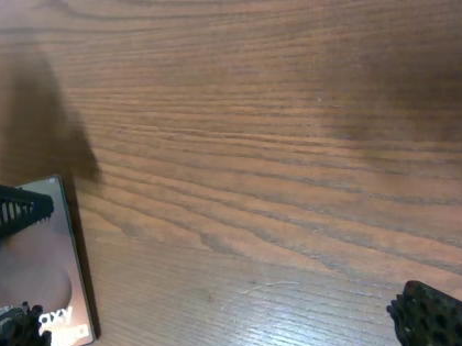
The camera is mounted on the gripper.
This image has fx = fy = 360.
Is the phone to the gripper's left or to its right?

Left.

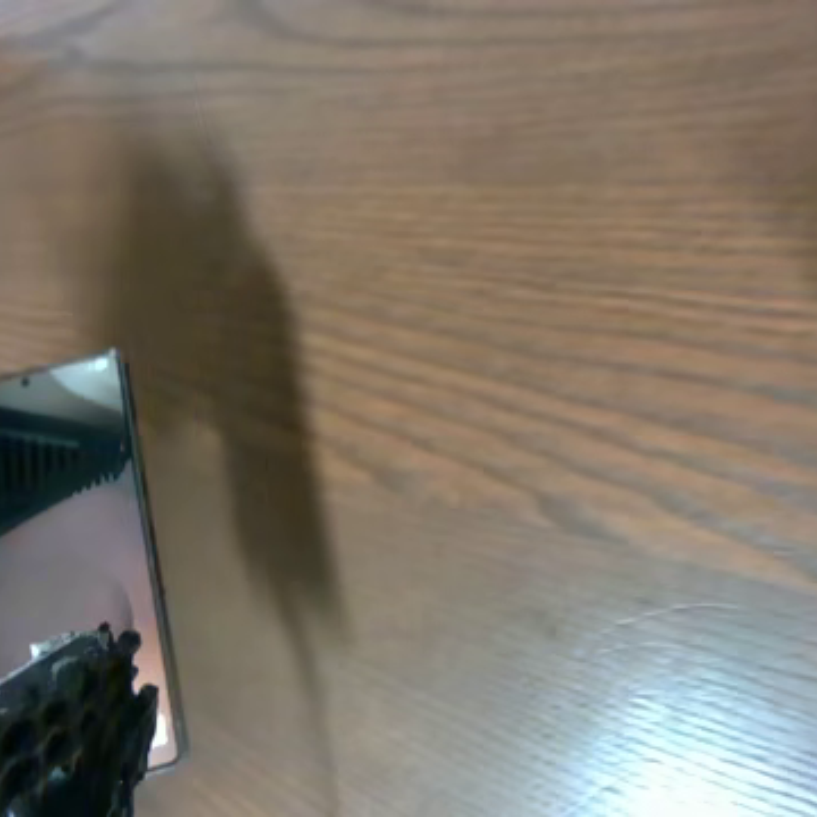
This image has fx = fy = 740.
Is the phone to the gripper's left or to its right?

Left.

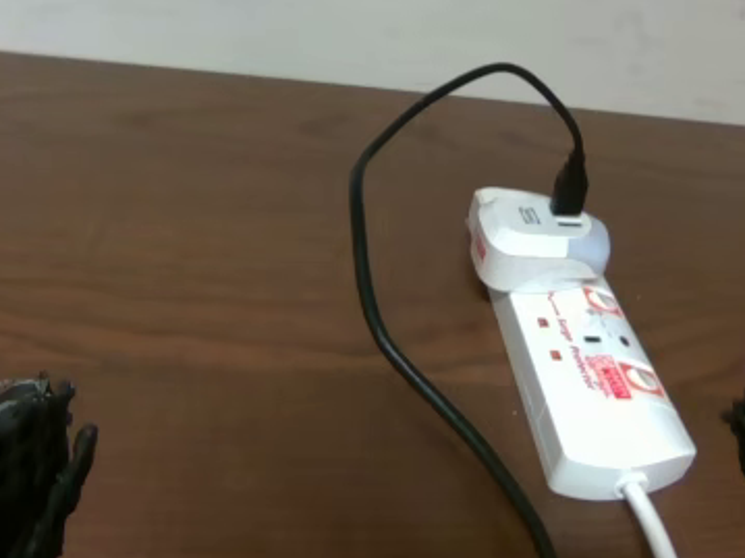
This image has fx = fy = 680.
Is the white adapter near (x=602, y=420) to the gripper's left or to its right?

Right.

